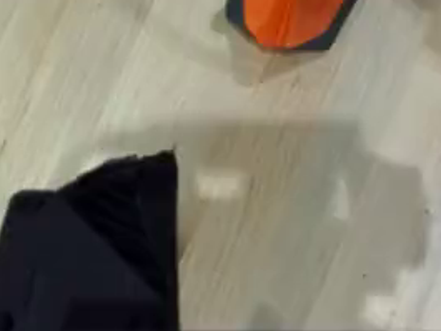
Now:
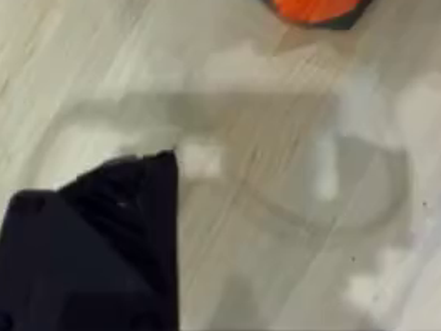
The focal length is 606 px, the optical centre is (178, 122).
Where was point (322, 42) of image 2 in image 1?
[304, 65]
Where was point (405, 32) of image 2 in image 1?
[385, 44]
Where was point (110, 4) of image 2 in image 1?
[96, 53]
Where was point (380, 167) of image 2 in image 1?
[379, 179]
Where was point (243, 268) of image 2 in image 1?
[257, 297]
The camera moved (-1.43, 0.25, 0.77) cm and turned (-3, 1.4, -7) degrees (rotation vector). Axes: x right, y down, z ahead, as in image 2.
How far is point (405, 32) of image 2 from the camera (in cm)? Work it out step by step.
Match in image 1: (385, 44)
Lens distortion: small
With the camera's turn undone = (385, 44) rotated by (3, -1.4, 7) degrees = (380, 37)
Disparity in x = 380 - 405 = -25 px
Pixels from centre = 380 - 178 = 202 px
Depth = (focal length · move right - pixels from centre · move ahead) / disparity = (606 · (-1.43) - 202 · 0.77) / (-25) = (-866.58 - 155.54) / (-25) = -1022.12 / (-25) = 40.9 cm
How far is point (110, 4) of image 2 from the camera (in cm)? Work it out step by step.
Match in image 1: (96, 53)
Lens distortion: small
With the camera's turn undone = (96, 53) rotated by (3, -1.4, 7) degrees = (91, 10)
Disparity in x = 91 - 110 = -19 px
Pixels from centre = 91 - 178 = -87 px
Depth = (focal length · move right - pixels from centre · move ahead) / disparity = (606 · (-1.43) - (-87) · 0.77) / (-19) = (-866.58 - (-66.99)) / (-19) = -799.59 / (-19) = 42.1 cm
